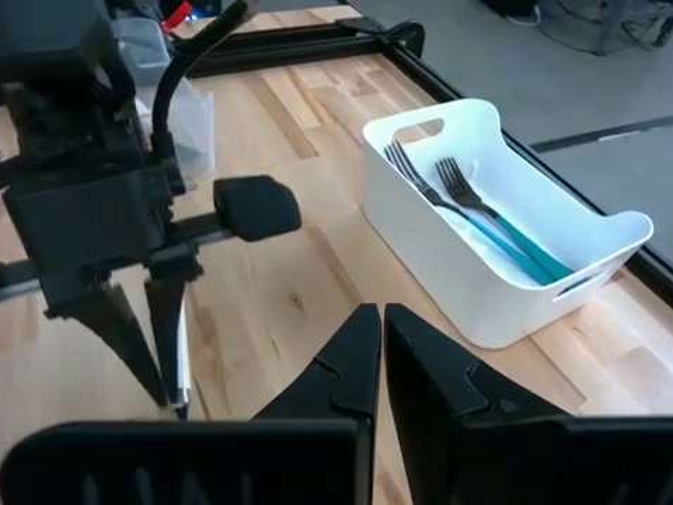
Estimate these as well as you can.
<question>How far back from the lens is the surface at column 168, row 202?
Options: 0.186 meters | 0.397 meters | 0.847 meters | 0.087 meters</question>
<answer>0.186 meters</answer>
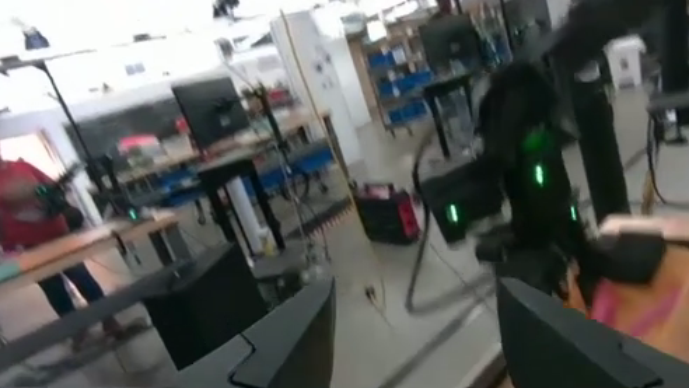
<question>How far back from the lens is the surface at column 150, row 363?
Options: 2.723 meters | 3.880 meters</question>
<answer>2.723 meters</answer>
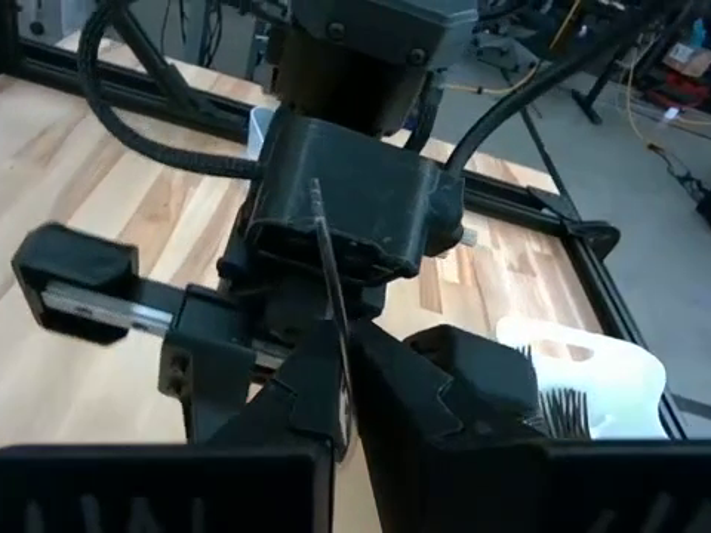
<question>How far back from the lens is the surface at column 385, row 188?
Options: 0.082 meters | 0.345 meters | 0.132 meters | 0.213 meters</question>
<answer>0.132 meters</answer>
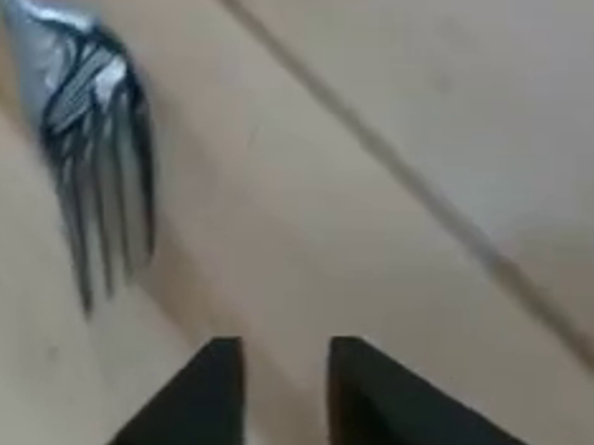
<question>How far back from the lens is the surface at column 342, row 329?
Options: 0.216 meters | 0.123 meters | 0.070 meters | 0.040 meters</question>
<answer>0.123 meters</answer>
